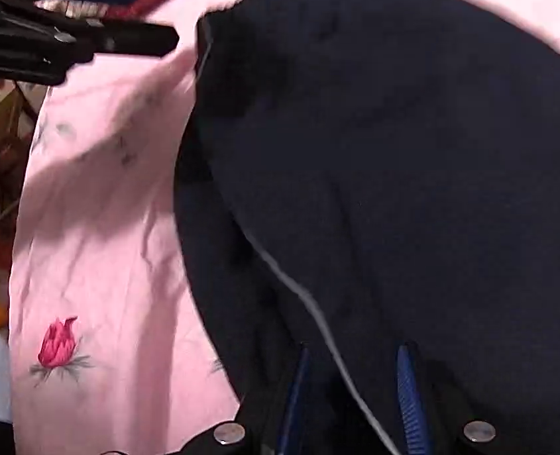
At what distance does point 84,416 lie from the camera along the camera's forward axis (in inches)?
7.72

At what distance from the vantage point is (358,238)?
0.17m

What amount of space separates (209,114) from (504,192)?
157 millimetres

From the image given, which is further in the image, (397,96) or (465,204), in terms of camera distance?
(397,96)

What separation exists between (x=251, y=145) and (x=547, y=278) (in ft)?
0.50

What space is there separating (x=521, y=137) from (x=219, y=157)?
5.97 inches

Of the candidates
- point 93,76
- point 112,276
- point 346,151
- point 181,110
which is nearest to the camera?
point 346,151

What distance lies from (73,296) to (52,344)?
3.4 cm

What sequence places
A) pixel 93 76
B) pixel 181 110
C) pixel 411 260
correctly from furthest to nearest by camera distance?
pixel 93 76 > pixel 181 110 > pixel 411 260

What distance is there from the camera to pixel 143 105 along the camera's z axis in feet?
1.00

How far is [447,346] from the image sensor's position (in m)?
0.14

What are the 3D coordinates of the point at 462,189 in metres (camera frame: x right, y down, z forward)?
(0.078, -0.017, 0.163)

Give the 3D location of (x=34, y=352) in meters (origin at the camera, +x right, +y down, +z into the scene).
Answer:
(-0.167, 0.077, 0.226)

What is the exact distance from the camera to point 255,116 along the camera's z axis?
212mm

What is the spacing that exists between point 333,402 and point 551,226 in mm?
117

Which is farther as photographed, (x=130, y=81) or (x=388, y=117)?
(x=130, y=81)

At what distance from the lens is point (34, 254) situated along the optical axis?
0.27m

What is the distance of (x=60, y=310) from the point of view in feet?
0.77

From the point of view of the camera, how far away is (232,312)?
180mm

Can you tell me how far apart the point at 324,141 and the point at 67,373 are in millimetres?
198

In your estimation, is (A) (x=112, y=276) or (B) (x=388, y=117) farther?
(A) (x=112, y=276)

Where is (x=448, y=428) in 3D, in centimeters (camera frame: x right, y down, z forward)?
(3.5, 4.3, 7.4)

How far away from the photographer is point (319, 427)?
144mm
